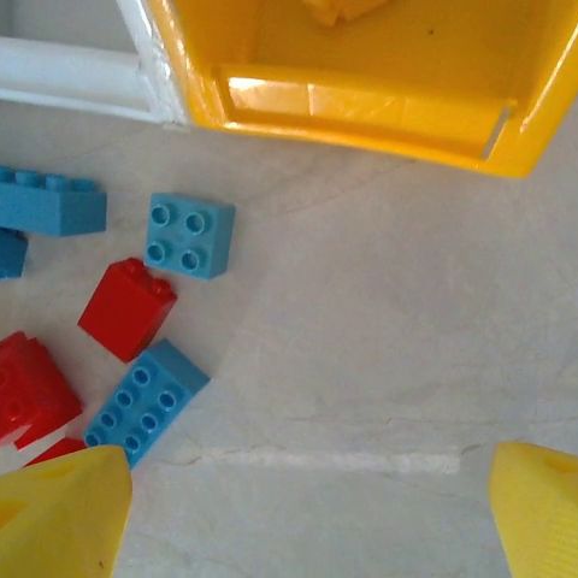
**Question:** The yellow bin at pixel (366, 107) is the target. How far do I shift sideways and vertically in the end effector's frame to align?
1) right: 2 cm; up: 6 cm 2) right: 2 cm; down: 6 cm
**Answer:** 1)

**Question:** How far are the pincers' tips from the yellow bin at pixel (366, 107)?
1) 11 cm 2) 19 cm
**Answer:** 1)

